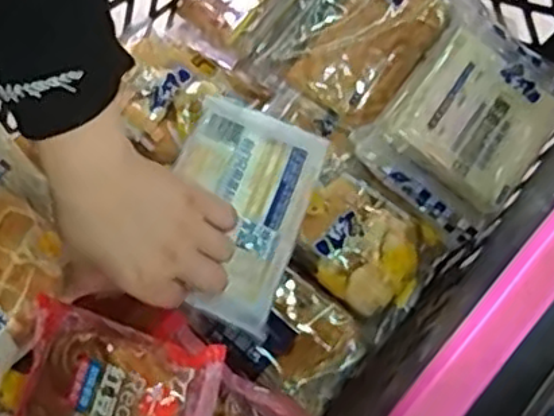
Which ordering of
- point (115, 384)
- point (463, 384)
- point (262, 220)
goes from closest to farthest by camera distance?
point (463, 384), point (115, 384), point (262, 220)

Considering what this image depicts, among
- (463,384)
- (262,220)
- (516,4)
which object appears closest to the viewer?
(463,384)

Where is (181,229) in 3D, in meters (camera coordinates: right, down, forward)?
(-0.057, 0.013, 0.469)

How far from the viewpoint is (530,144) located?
57.1cm

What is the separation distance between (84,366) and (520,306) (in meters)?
0.249

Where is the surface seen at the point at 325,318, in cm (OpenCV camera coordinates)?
(3.3, 7.5, 54.5)

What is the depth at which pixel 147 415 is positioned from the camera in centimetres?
44.2

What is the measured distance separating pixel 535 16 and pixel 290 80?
19.9 centimetres

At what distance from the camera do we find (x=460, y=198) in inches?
22.18

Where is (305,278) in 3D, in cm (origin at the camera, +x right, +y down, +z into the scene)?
(2.0, 5.0, 56.9)

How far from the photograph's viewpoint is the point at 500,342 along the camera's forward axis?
0.388 m

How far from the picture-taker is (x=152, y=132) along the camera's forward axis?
573mm

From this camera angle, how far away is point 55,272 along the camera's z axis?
530 millimetres

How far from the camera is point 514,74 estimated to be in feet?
1.880

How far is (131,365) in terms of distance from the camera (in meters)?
0.464

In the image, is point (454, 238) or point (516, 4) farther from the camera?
point (516, 4)

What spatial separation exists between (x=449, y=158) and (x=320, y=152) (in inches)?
3.49

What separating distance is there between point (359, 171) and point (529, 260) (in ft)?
0.689

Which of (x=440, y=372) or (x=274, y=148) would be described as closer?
(x=440, y=372)

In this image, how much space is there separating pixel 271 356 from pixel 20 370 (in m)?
0.169

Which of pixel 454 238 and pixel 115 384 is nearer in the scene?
pixel 115 384

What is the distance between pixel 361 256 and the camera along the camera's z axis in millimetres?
565

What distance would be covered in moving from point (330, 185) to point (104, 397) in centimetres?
22.1
